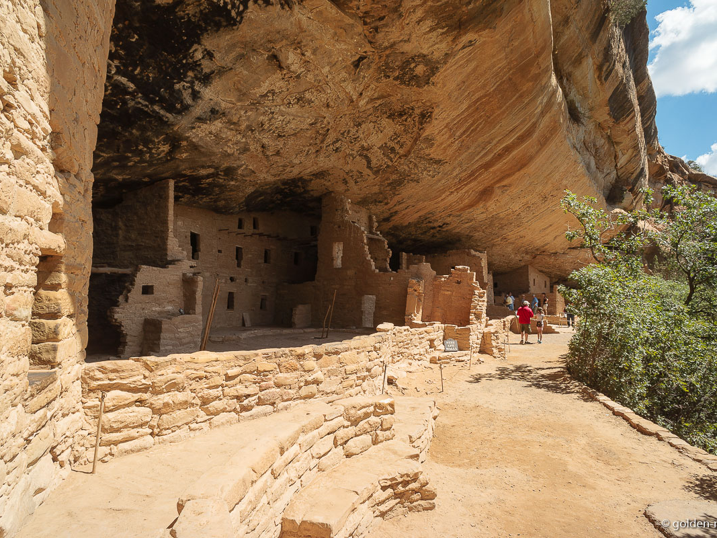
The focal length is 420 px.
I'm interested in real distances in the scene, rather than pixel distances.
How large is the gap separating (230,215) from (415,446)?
1087 cm

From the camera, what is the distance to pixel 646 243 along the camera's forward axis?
37.3ft

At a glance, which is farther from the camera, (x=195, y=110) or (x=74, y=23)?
(x=195, y=110)

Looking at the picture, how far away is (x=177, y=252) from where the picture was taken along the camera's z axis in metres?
10.5

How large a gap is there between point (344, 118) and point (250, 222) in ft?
19.6

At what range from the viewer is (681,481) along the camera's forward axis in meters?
4.92

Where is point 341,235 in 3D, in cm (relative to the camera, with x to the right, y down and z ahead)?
(-53, -109, 1352)

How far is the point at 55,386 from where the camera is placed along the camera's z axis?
2842 mm

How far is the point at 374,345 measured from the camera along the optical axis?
636cm

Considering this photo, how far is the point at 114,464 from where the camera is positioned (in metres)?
3.26

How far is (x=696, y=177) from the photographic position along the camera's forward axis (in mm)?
28827

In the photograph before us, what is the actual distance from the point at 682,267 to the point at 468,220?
23.9 feet

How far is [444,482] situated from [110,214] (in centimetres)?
1011

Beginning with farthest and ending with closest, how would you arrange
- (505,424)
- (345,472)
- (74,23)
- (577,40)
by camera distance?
(577,40)
(505,424)
(345,472)
(74,23)

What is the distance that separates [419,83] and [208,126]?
465 centimetres

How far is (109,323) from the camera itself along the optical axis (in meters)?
9.47

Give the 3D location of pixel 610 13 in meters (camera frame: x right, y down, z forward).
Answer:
(7.85, -7.94, 12.75)

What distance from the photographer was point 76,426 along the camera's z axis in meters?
3.15

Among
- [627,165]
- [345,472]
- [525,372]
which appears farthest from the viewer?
[627,165]

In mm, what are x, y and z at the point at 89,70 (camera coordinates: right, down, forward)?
(-2103, -1551, 3354)

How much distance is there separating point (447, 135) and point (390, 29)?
3916 mm

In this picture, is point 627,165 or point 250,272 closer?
point 250,272
